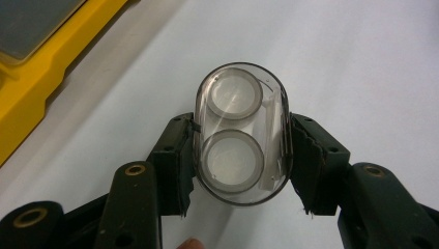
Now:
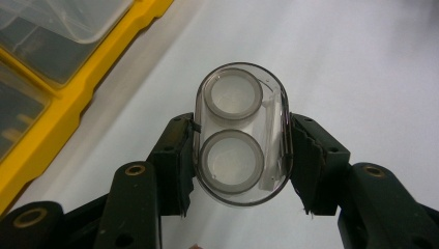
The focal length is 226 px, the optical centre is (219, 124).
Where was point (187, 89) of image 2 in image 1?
[186, 75]
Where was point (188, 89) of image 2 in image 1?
[187, 75]
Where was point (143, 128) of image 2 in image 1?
[128, 121]
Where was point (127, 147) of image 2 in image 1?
[107, 146]
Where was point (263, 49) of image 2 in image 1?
[278, 31]
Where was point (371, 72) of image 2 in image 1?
[406, 62]
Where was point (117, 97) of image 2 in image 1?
[97, 81]
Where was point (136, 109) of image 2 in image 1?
[120, 97]
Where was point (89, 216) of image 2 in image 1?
on the gripper
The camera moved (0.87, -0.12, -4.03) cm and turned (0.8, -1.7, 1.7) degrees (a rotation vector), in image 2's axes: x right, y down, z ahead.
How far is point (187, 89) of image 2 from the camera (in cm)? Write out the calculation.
In image 1: (186, 75)
Lens distortion: small
Without the rotation = (186, 75) rotated by (-0.8, 1.7, -1.7) degrees = (192, 79)
Disparity in y = 79 - 89 = -10 px
Pixels from centre = 79 - 124 = -45 px
Depth = (focal length · move down - pixels from centre · move ahead) / disparity = (226 · (-0.12) - (-45) · (-4.03)) / (-10) = (-27.12 - 181.35) / (-10) = -208.47 / (-10) = 20.8 cm
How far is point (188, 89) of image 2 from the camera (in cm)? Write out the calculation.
In image 1: (187, 75)
Lens distortion: small
Without the rotation = (187, 75) rotated by (-0.8, 1.7, -1.7) degrees = (193, 79)
Disparity in y = 79 - 89 = -10 px
Pixels from centre = 79 - 124 = -45 px
Depth = (focal length · move down - pixels from centre · move ahead) / disparity = (226 · (-0.12) - (-45) · (-4.03)) / (-10) = (-27.12 - 181.35) / (-10) = -208.47 / (-10) = 20.8 cm
